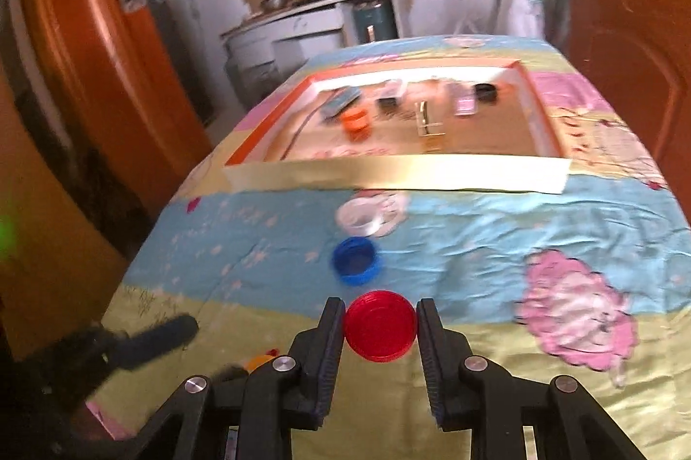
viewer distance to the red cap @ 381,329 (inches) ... 5
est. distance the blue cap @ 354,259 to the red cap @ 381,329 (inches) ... 3
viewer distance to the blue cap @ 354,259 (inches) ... 8
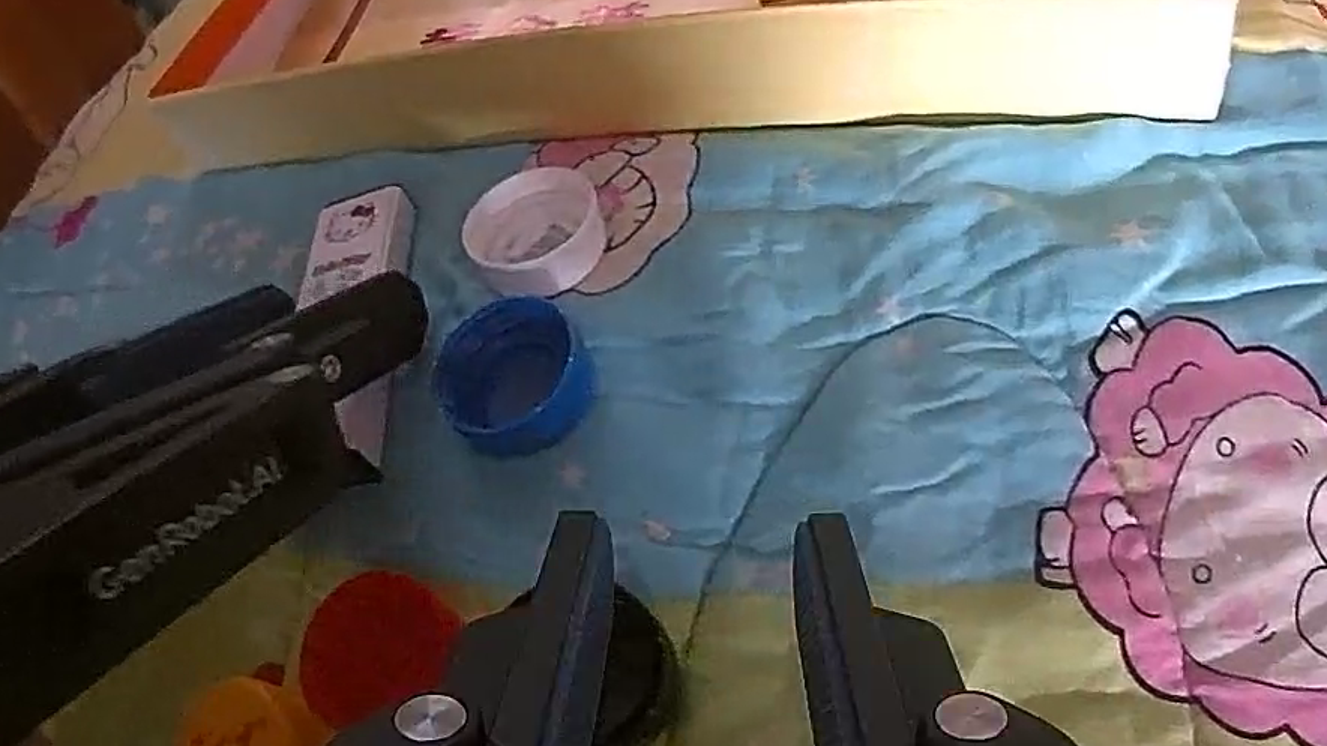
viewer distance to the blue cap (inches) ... 7
